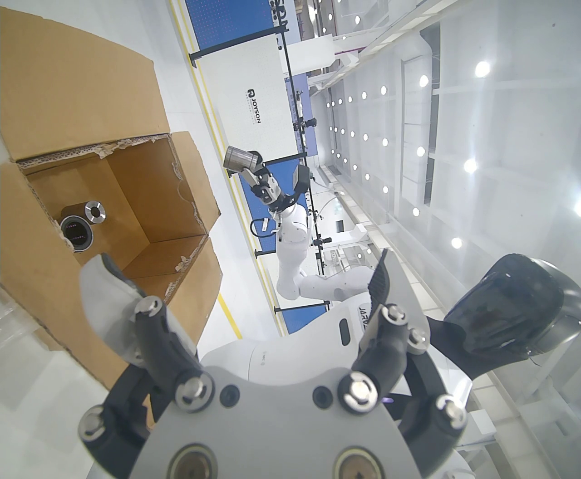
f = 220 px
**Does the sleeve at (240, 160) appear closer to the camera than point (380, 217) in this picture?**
Yes

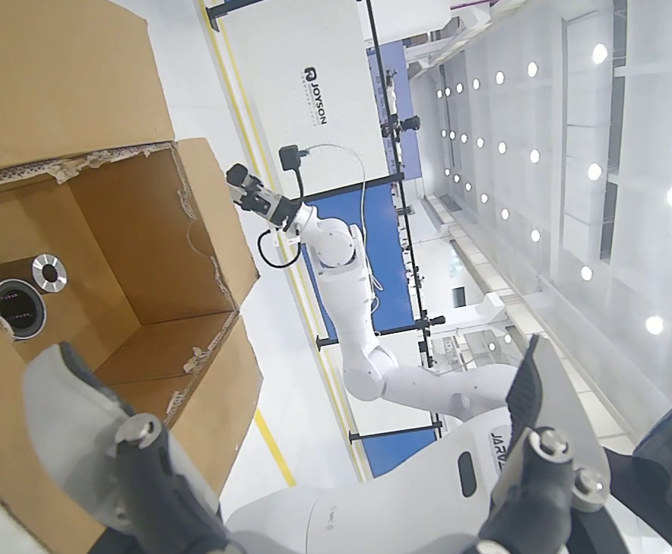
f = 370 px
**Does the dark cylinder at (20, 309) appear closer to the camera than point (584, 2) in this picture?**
Yes

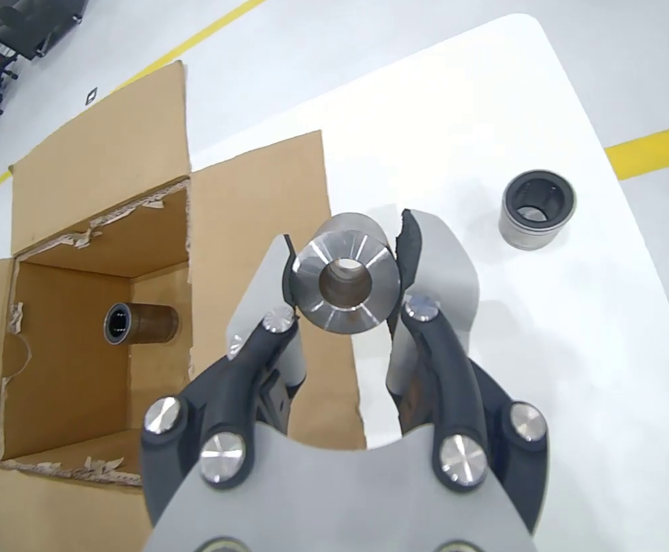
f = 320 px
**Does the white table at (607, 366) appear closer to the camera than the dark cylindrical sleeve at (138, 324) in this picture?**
Yes

